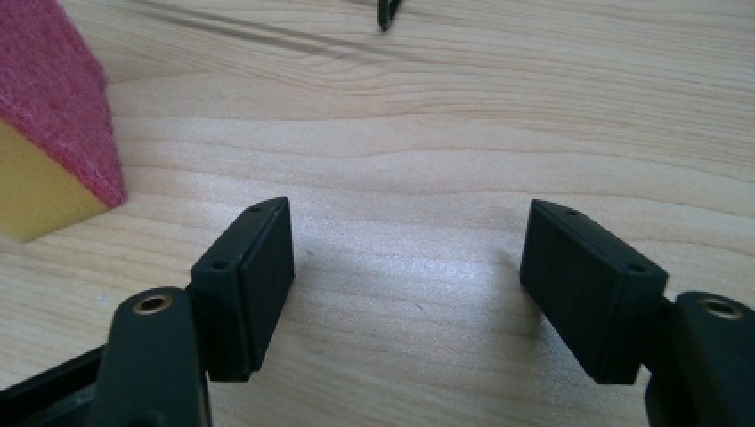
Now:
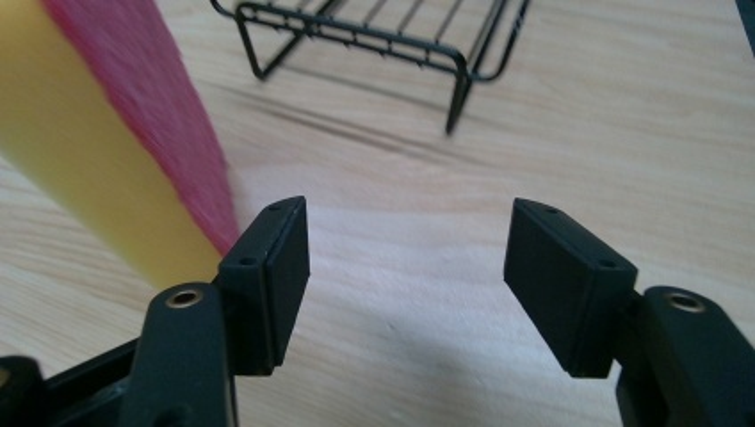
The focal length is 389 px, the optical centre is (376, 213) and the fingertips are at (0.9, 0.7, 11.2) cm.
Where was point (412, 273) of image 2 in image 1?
[336, 187]
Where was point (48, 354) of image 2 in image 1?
out of view
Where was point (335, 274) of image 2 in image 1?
[240, 196]
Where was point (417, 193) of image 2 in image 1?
[344, 97]
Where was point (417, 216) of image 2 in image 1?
[344, 122]
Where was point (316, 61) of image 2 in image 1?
out of view
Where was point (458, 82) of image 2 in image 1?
out of view
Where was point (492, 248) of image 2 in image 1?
[436, 152]
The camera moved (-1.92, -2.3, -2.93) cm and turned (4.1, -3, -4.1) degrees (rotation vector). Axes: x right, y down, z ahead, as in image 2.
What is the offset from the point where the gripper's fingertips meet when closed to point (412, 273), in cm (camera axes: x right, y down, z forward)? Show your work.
Same point in image 1: (336, 187)
Lens distortion: small
Without the rotation = (336, 187) rotated by (-4.1, 3, 4.1) degrees = (358, 213)
Parallax in y = 213 - 273 = -60 px
Pixels from centre = 213 - 213 = 0 px
Depth = (focal length * move down - pixels from centre * move ahead) / parallax = (389 * (-2.3) - 0 * (-2.93)) / (-60) = (-894.7 - 0) / (-60) = -894.7 / (-60) = 14.9 cm
Right of the camera = (x - centre x) * depth / focal length = (412 - 376) * 14.9 / 389 = 1.4 cm
Down from the camera = (y - centre y) * depth / focal length = (273 - 213) * 14.9 / 389 = 2.3 cm
Offset = (right, down, depth) - fingertips = (1.4, 2.3, 14.9) - (0.9, 0.7, 11.2) = (0.5, 1.6, 3.7) cm
Between the fingers? no
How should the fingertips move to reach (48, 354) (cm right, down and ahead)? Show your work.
Same point in image 1: out of view, so can't triangulate
Estimated depth ~ 13.3 cm
Right of the camera = (x - centre x) * depth / focal length = (48 - 376) * 13.3 / 389 = -11.2 cm
Down from the camera = (y - centre y) * depth / focal length = (354 - 213) * 13.3 / 389 = 4.8 cm
Offset = (right, down, depth) - fingertips = (-11.2, 4.8, 13.3) - (0.9, 0.7, 11.2) = (-12.1, 4.1, 2.1) cm
Between the fingers? no
